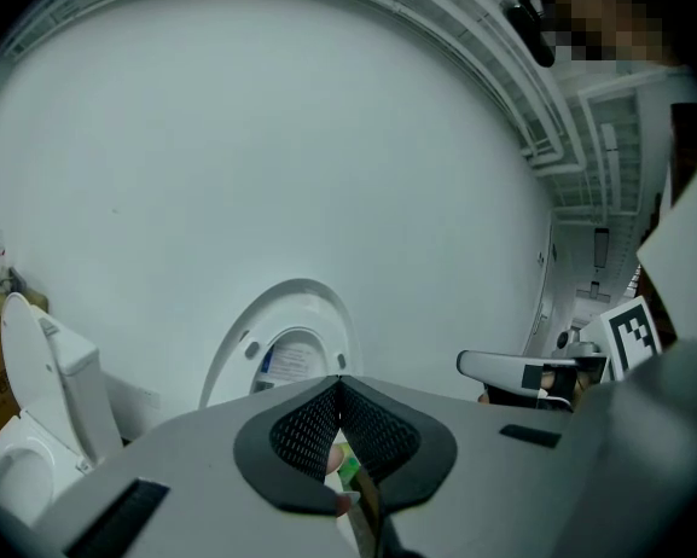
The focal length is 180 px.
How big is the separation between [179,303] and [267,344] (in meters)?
0.293

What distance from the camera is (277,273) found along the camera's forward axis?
495mm

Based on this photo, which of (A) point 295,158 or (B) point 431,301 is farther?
(B) point 431,301

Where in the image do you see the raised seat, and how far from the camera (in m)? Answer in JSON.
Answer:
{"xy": [232, 344], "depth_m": 0.365}

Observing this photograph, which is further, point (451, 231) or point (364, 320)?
point (451, 231)

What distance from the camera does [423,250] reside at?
688 mm

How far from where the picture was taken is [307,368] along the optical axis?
0.461m

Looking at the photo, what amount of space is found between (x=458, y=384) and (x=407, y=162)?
119.1 cm

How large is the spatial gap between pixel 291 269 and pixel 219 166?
378mm

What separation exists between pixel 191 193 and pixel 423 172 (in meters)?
0.818

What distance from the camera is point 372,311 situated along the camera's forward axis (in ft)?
2.053

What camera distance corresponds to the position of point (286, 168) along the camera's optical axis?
1.570 feet

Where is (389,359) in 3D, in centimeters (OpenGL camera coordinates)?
(16.5, -31.8, -67.7)

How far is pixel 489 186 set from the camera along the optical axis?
0.854m

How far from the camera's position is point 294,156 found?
48.2cm

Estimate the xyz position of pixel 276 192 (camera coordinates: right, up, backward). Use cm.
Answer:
(-20.6, 25.2, -47.5)

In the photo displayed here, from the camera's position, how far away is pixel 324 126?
50.3cm

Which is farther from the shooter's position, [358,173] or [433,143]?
[433,143]
